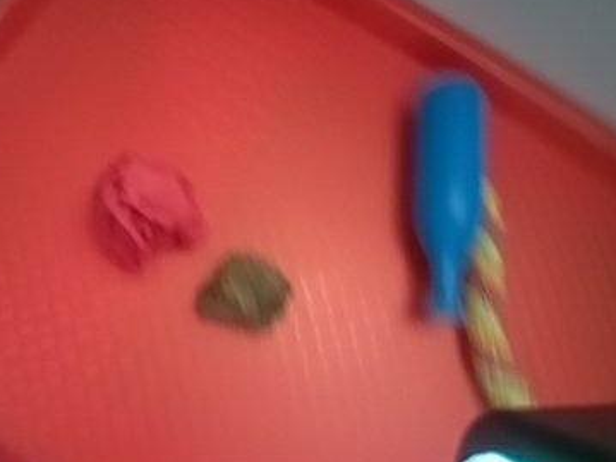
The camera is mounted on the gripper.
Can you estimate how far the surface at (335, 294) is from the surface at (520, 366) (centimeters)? Around 9.3 centimeters
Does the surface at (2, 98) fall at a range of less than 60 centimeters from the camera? Yes
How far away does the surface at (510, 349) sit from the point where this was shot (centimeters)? Around 26.6 centimeters
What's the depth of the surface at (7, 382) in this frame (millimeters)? Around 228 millimeters
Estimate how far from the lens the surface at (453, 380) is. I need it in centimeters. Around 26.1 centimeters
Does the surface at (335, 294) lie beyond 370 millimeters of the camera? No
